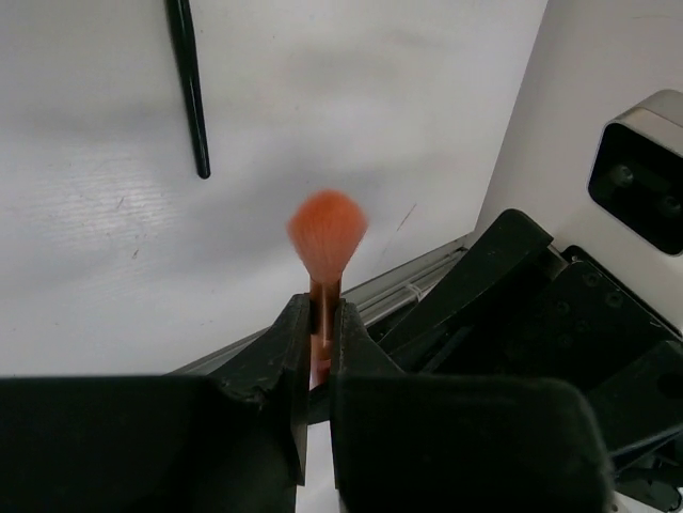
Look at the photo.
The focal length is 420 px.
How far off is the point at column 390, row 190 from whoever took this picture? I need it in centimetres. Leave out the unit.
44.5

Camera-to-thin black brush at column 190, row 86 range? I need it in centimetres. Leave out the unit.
23.2

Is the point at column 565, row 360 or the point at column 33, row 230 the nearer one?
point at column 565, row 360

